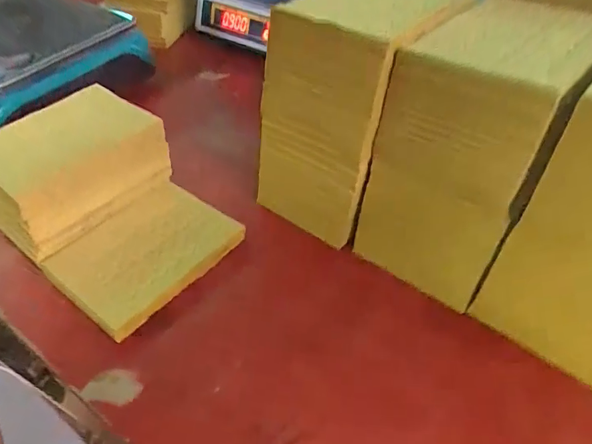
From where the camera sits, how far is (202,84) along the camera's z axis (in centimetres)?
73.6

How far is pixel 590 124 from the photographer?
0.30 meters

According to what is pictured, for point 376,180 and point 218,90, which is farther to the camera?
point 218,90

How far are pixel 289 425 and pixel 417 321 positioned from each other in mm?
144

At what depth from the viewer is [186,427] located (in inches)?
13.43

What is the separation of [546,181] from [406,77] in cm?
13.1

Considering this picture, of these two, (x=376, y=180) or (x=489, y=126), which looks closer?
(x=489, y=126)

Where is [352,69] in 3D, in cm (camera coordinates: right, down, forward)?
(4.8, -13.2, 41.0)

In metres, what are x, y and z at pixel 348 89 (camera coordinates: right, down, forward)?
(0.046, -0.117, 0.421)

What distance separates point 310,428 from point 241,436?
50mm

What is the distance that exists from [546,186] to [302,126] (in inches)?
8.48

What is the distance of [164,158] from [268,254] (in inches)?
6.01

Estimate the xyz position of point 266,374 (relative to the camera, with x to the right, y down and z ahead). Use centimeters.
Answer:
(-2.4, 12.3, 37.8)

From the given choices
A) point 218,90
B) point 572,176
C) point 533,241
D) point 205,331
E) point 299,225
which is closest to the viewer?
point 572,176

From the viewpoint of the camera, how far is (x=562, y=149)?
32.0 centimetres

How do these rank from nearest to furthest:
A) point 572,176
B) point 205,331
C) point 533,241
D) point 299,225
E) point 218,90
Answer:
point 572,176, point 533,241, point 205,331, point 299,225, point 218,90

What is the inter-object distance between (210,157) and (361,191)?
26.6cm

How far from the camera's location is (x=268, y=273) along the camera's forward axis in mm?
461

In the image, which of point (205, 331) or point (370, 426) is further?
point (205, 331)

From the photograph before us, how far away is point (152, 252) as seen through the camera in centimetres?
44.8

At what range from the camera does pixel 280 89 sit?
466 mm

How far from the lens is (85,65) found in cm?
55.2

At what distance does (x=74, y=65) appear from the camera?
0.55 metres
